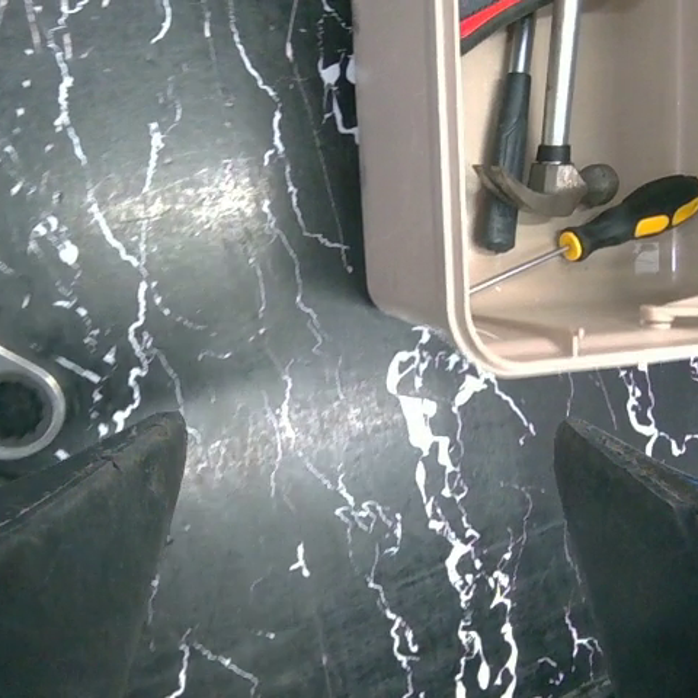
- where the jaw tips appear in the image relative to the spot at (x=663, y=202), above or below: Below.
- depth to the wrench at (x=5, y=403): 9 in.
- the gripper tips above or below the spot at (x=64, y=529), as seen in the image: Above.
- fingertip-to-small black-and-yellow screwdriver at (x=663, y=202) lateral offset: Right by 6 in.
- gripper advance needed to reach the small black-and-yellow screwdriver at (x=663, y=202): 7 in.
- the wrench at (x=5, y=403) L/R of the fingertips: Left.
